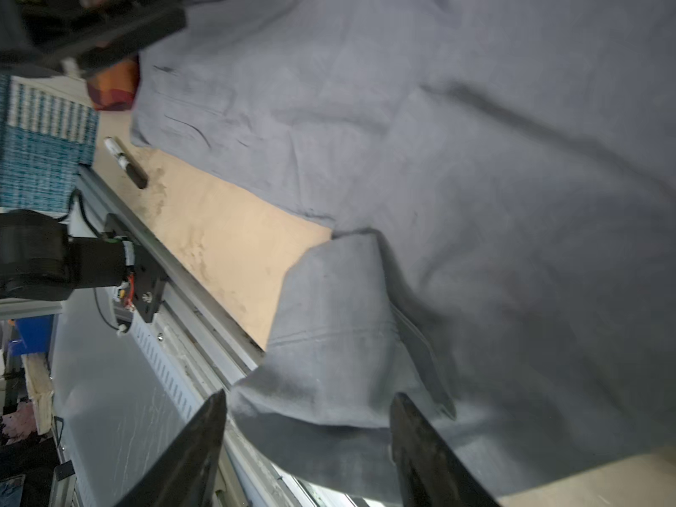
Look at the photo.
### Where along the depth axis is pixel x=564, y=174, counting from the camera in m?
0.130 m

### What distance separates pixel x=46, y=402 from the camera in m?
0.590 m

### Looking at this photo, what's the depth of pixel x=316, y=205 in m?
0.189 m

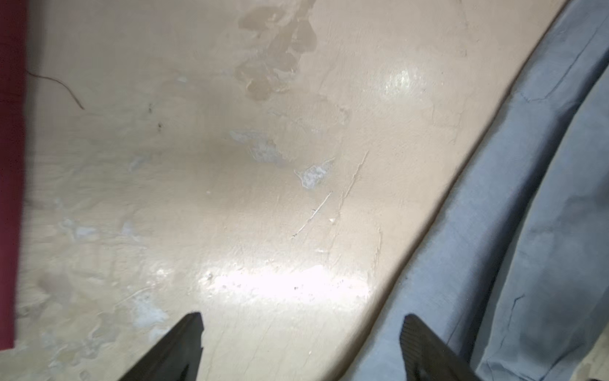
### Where along the depth axis is pixel x=32, y=7, counting from the camera in m?
0.120 m

### What distance separates pixel x=226, y=56 from the camera in m?
0.147 m

### Looking at this photo, what's the depth of pixel x=404, y=279 in m?
0.194 m

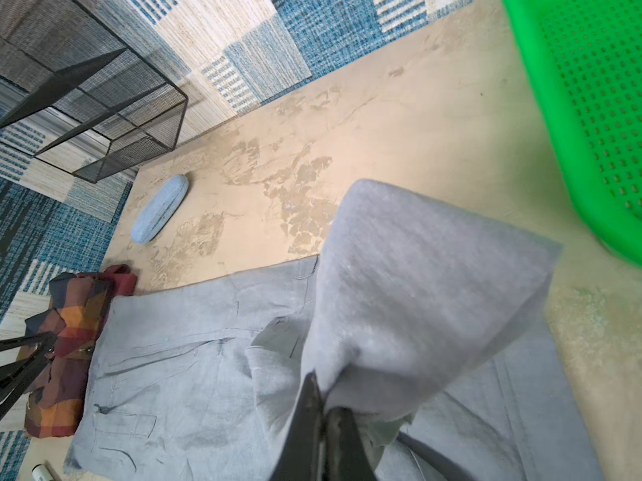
### Where along the depth axis is pixel x=163, y=311, counting from the camera in m?
0.457 m

### What distance separates pixel x=352, y=34 from the camera in m?
0.449 m

### Looking at this photo, what's the depth of pixel x=227, y=107 in m?
0.600 m

